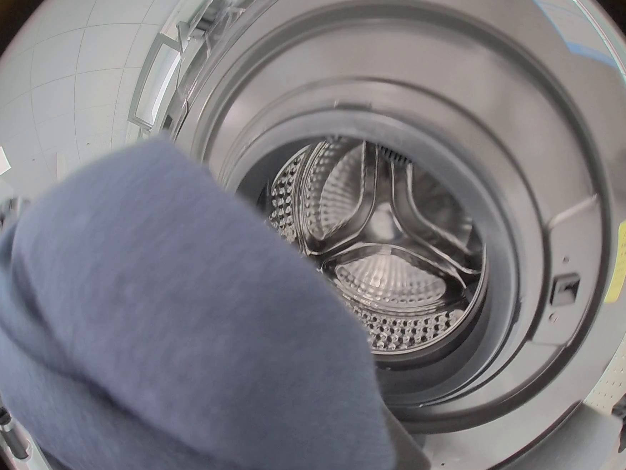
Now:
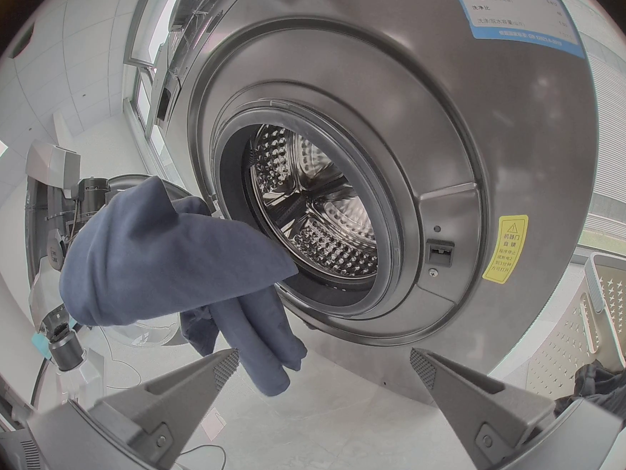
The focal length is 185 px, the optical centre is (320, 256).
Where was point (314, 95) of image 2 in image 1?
[405, 93]
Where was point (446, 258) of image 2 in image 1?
[570, 295]
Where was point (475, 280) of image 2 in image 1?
[595, 309]
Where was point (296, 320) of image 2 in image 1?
hidden
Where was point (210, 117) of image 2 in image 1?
[225, 144]
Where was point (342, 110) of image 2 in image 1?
[451, 112]
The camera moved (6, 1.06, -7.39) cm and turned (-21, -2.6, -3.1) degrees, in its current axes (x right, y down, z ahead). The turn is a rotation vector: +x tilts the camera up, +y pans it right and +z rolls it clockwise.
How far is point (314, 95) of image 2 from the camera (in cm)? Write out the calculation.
Same point in image 1: (405, 93)
Lens distortion: too large to triangulate
Depth ≈ 11.1 cm
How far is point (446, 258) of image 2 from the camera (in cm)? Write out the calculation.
Same point in image 1: (570, 295)
Lens distortion: too large to triangulate
Depth ≈ 12.8 cm
